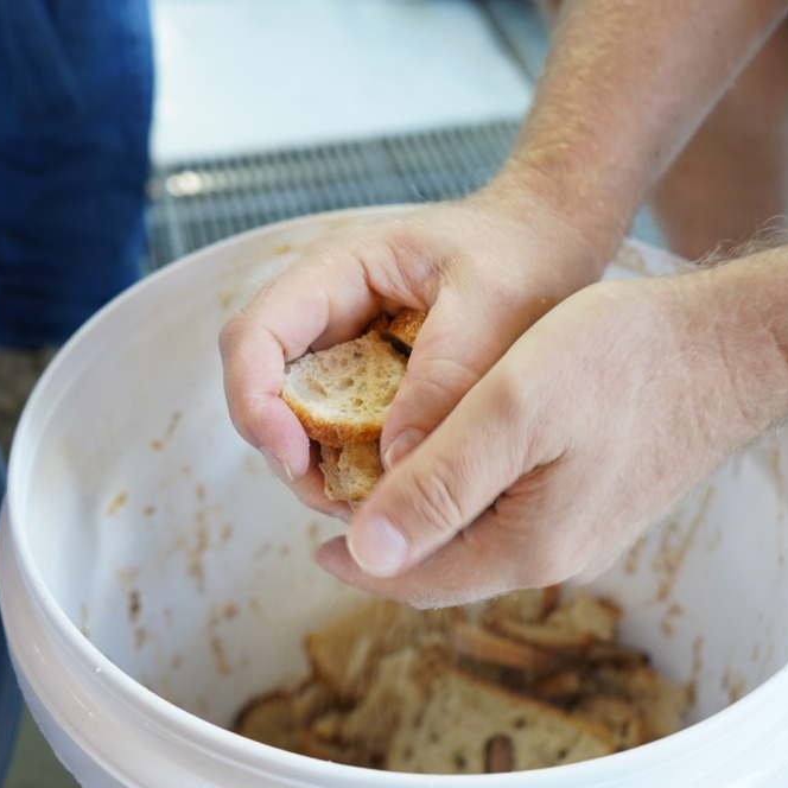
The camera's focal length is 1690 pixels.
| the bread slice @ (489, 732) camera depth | 0.790 m |
